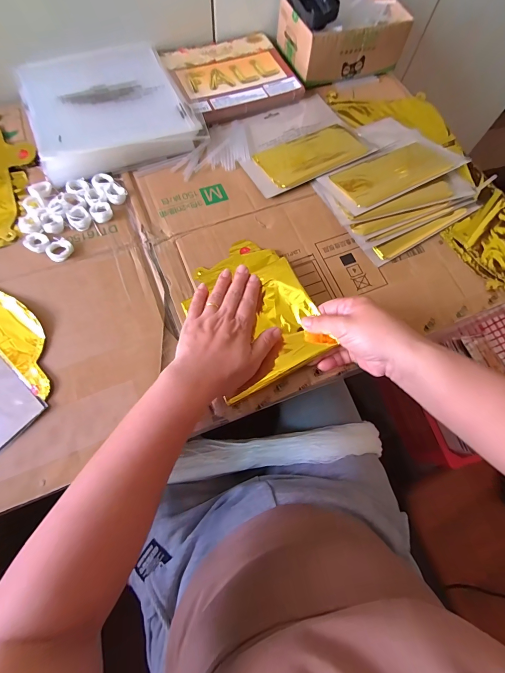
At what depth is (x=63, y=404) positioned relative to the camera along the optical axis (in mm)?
329

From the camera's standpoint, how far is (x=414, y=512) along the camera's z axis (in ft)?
2.197

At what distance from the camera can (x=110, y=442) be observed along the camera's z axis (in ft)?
0.815

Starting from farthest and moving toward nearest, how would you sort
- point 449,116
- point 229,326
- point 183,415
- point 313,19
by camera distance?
point 449,116 → point 313,19 → point 229,326 → point 183,415

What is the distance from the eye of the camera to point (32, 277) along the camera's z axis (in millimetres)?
373

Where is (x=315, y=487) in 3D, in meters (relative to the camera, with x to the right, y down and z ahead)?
(0.087, 0.206, 0.415)

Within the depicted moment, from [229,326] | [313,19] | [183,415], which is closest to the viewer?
[183,415]

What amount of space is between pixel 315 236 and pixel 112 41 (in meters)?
0.563

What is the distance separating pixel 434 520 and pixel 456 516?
0.044 m

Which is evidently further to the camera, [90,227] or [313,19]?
[313,19]

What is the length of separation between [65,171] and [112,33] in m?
0.385

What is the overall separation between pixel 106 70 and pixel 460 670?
0.769 metres

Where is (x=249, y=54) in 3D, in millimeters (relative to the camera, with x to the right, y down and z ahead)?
(-4, -487, 523)

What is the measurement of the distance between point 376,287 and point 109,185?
1.285 feet

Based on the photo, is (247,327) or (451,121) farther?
(451,121)

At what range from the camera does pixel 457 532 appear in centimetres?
62.9

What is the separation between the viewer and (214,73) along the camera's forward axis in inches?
19.56

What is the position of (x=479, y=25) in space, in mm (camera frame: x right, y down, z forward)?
(631, -864, 841)

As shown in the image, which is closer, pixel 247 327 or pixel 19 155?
pixel 247 327

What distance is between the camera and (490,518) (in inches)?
24.06

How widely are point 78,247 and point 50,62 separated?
0.381 meters

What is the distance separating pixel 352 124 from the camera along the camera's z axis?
493mm

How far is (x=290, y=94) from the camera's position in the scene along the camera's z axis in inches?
19.28
